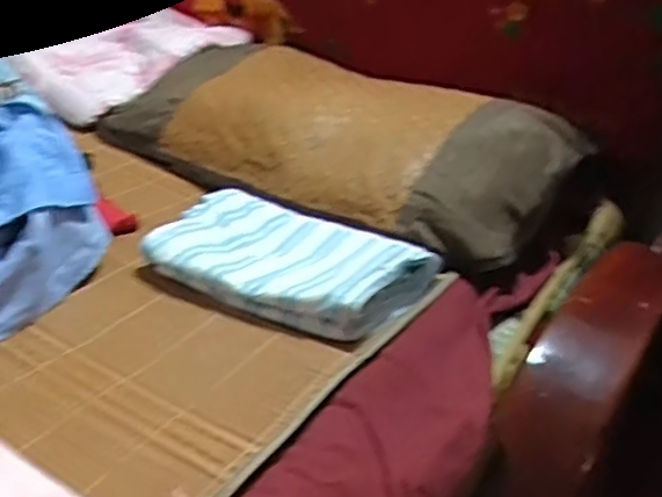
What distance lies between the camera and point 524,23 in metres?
1.056

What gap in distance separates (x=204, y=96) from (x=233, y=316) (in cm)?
43.8

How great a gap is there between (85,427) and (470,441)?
31.7 cm

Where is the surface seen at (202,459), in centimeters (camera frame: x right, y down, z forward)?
(-9.6, 15.7, 55.4)

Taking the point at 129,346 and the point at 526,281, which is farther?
the point at 526,281

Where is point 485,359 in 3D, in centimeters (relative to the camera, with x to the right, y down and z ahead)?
(14.7, 10.6, 71.8)

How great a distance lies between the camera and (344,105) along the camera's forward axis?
1009mm

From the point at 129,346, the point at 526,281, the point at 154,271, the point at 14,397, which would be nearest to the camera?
the point at 14,397

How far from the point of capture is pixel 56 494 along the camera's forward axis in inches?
20.08

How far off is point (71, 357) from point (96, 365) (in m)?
0.026

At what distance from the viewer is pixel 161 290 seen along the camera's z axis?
75.9 cm

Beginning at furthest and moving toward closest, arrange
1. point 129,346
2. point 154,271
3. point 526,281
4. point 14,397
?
point 526,281
point 154,271
point 129,346
point 14,397

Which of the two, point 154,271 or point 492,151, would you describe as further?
point 492,151

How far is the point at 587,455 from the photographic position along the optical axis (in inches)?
20.58

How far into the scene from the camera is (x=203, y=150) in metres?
0.990

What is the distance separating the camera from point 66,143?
2.549 feet

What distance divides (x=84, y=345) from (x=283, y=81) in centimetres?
52.2

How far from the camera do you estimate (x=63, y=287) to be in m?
0.727

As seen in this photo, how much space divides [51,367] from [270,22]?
0.809 metres

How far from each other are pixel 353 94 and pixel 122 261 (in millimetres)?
412

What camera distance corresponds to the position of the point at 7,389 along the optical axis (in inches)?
23.89

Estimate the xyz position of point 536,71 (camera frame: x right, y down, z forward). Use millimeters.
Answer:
(280, -242, 1029)

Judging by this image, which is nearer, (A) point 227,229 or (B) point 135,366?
(B) point 135,366
